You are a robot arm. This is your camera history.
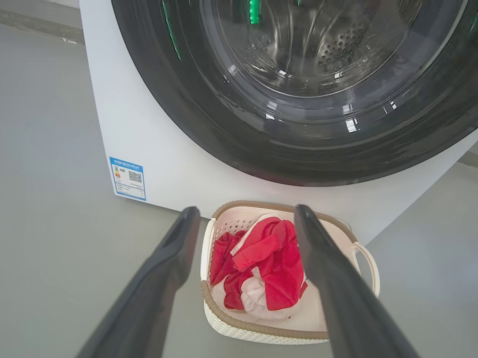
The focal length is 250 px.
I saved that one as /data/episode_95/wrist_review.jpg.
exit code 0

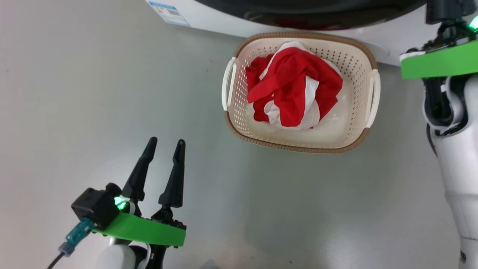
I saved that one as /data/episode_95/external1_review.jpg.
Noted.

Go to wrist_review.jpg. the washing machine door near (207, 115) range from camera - 33.4 cm.
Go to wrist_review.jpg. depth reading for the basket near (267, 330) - 30.9 cm.
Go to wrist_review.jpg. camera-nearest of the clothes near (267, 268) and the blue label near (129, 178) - The clothes.
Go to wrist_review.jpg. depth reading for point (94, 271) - 44.7 cm.
